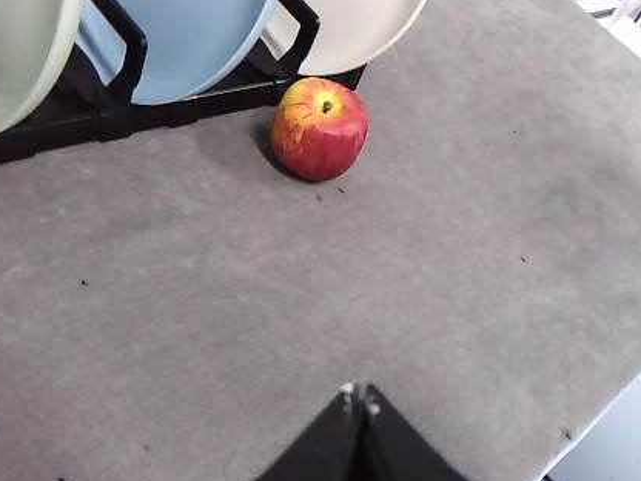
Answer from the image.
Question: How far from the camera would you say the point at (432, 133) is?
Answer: Around 65.3cm

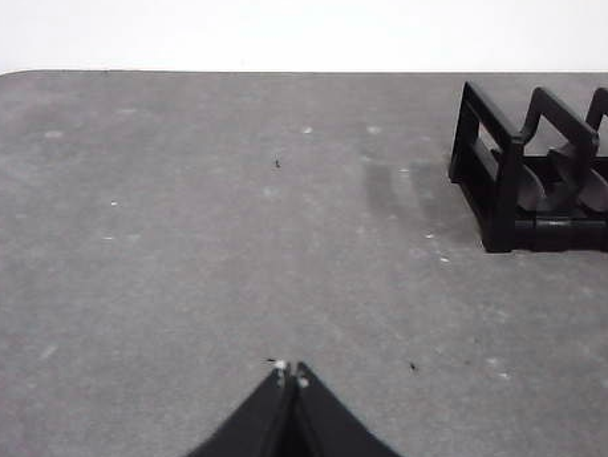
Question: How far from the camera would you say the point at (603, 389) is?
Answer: Around 29.0cm

